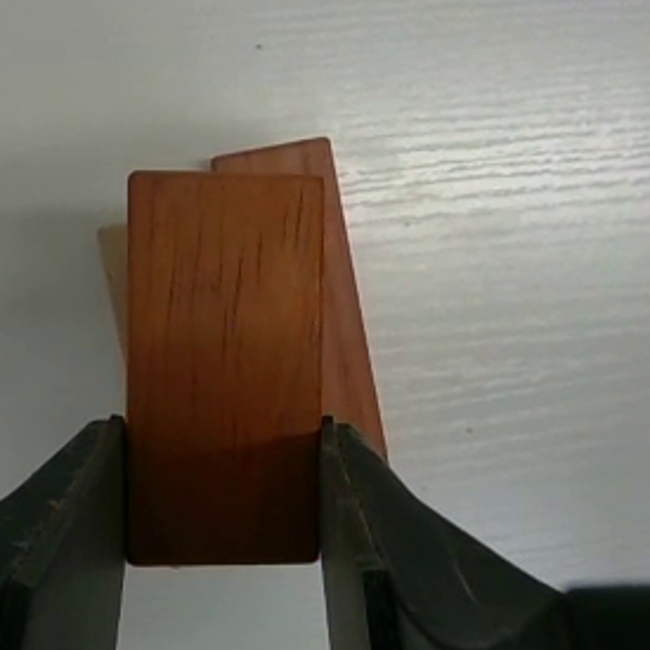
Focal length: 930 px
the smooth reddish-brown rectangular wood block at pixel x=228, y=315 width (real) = 2.9 cm
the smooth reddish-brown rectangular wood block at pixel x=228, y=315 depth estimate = 13.9 cm
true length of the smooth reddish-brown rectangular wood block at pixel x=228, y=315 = 5.9 cm
